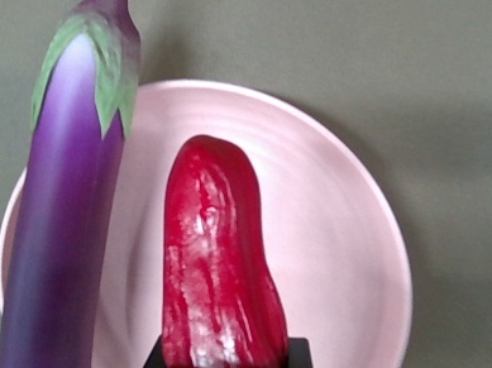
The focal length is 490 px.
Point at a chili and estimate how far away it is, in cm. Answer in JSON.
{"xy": [220, 305], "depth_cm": 12.7}
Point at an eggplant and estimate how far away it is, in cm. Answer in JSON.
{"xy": [63, 230], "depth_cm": 19.1}
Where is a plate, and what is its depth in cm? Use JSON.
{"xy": [348, 254], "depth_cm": 23.3}
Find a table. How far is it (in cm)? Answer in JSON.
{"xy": [487, 14], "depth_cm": 21.8}
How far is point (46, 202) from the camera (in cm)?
18.9
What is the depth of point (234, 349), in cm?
12.7
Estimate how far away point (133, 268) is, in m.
0.25
